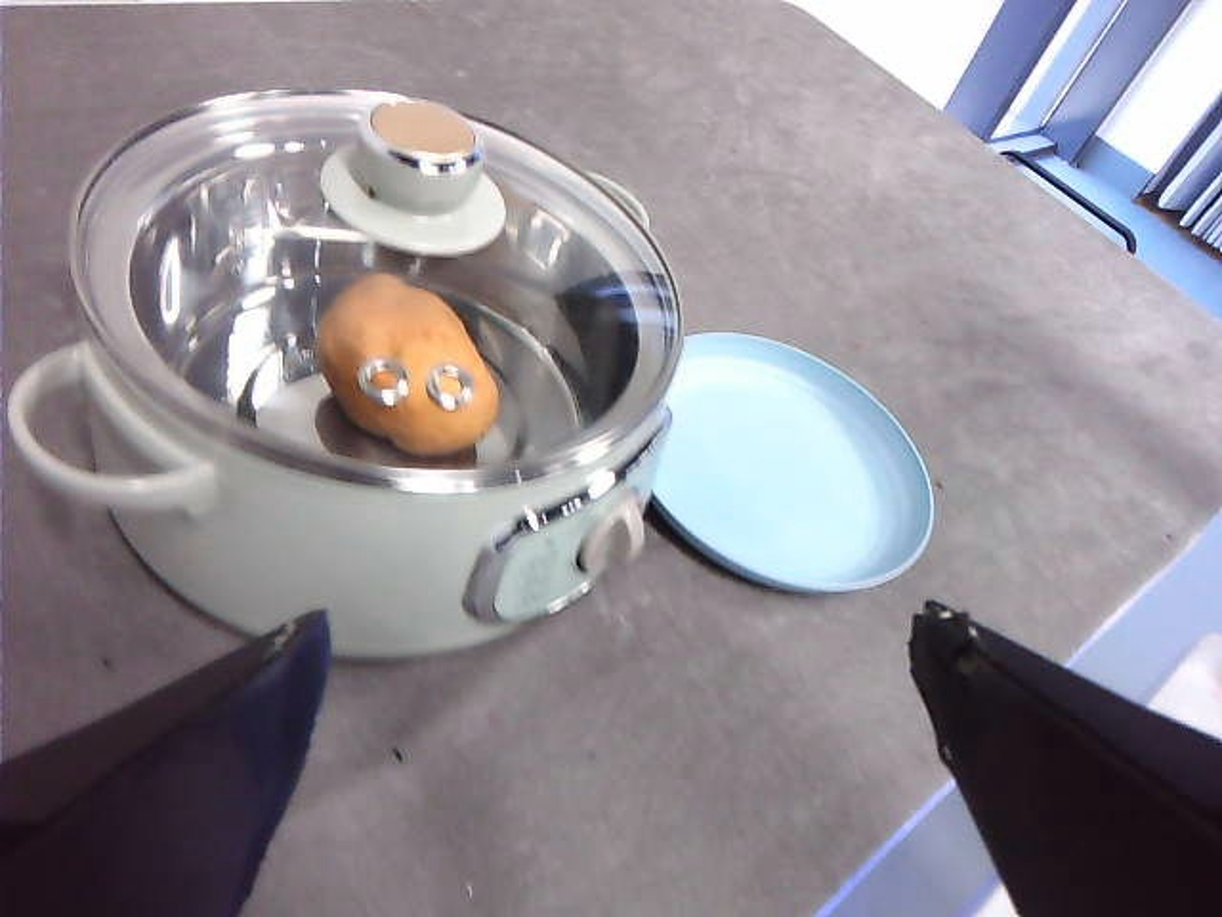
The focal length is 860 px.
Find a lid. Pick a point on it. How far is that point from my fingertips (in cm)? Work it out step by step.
Where the fingertips would meet: pixel (624, 634), depth ≈ 13.3 cm
Lid: pixel (382, 287), depth ≈ 39.7 cm
Ahead = object depth − fingertip depth = 39.7 − 13.3 = 26.4 cm
Right of the fingertips ≈ -11.1 cm
Down from the fingertips ≈ -10.6 cm
Straight-line distance = √(ahead² + right² + down²) = √(26.4² + (-11.1)² + (-10.6)²) = 30.5 cm
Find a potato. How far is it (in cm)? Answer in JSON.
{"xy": [405, 363], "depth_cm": 37.0}
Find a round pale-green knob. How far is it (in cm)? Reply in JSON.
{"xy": [422, 153], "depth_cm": 31.5}
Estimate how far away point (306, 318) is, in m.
0.427
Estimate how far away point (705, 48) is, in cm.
95.8
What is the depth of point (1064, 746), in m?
0.096
